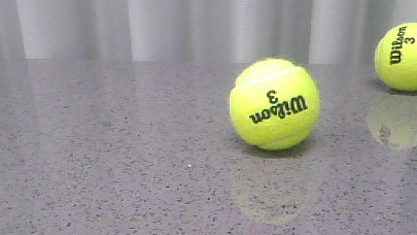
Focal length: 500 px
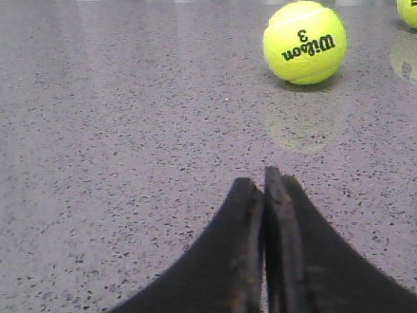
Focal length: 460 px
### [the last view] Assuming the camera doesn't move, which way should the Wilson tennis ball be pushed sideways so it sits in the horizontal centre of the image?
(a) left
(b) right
a

